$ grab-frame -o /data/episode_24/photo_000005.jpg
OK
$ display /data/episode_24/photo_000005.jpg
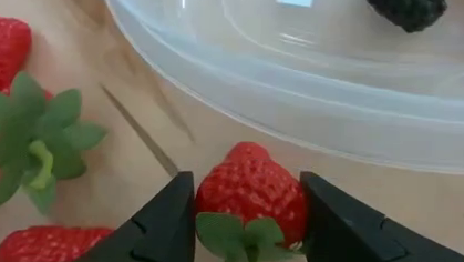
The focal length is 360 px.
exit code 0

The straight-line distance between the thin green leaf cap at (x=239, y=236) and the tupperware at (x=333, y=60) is 6.7 cm.
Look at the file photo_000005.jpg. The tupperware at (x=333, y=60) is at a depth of 12.1 cm.
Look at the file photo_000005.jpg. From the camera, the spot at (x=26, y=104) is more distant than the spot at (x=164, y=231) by 3.5 cm.
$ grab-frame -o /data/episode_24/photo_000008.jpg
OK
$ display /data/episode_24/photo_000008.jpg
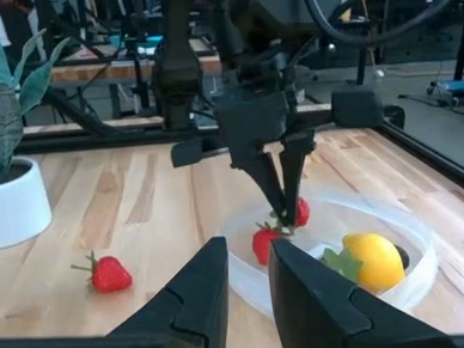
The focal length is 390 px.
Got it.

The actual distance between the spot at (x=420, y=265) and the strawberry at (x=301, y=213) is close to 11.2 cm.
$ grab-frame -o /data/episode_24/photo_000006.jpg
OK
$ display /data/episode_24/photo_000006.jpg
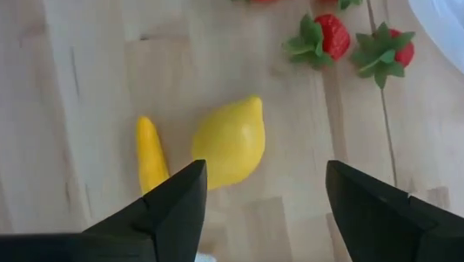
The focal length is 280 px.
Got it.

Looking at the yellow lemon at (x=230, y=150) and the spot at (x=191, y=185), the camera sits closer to the spot at (x=191, y=185).
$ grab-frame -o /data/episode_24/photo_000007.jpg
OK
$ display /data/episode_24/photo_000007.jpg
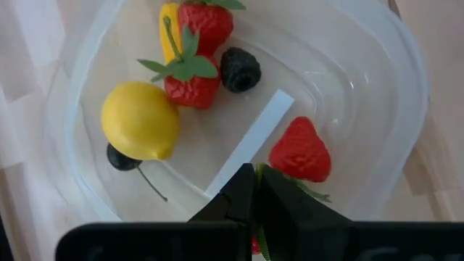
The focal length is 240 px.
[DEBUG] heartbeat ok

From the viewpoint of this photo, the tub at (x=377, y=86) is 13.1 cm away.
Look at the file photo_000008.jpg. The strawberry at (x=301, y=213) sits 37.3 cm from the camera.
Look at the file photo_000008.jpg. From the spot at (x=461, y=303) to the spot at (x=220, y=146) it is 24.6 cm.
